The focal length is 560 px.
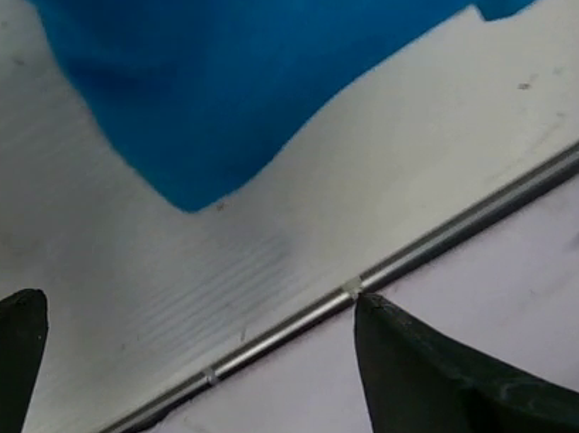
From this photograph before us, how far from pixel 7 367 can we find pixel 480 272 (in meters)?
0.20

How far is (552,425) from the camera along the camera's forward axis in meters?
0.06

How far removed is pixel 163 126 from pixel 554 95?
140 mm

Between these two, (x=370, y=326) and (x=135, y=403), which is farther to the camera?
(x=135, y=403)

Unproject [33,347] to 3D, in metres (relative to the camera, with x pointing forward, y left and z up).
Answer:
(0.130, 0.064, -0.033)

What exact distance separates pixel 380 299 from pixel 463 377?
1.92 inches

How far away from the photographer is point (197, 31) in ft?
0.39

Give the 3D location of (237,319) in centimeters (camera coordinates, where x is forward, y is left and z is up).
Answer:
(19.7, 1.9, -3.7)

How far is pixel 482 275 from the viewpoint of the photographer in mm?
251

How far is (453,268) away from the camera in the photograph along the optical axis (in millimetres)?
235

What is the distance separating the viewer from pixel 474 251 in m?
0.23

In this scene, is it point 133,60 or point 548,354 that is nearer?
point 133,60

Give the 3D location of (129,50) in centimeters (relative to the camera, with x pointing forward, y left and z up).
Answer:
(11.5, 3.3, 3.5)

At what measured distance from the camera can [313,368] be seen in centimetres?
23.6

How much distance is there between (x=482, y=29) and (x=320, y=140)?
2.17 inches

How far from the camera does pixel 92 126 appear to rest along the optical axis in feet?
0.42

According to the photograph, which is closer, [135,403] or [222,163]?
[222,163]

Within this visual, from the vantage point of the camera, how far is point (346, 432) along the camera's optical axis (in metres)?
0.29

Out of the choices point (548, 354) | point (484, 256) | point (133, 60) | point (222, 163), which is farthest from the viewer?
point (548, 354)

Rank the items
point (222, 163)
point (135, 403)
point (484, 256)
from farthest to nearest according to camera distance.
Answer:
point (484, 256) → point (135, 403) → point (222, 163)

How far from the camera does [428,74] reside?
0.552 ft

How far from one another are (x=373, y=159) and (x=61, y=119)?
0.10 meters
